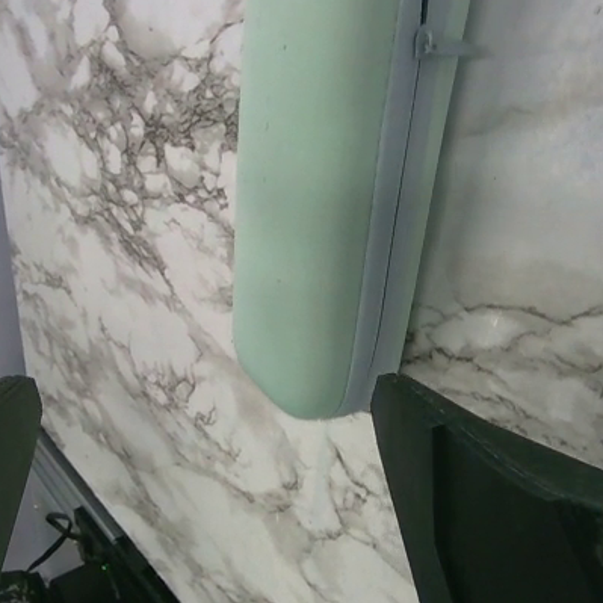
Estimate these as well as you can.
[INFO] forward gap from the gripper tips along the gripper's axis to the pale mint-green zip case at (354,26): 3.1 inches
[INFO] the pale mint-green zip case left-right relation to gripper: Right
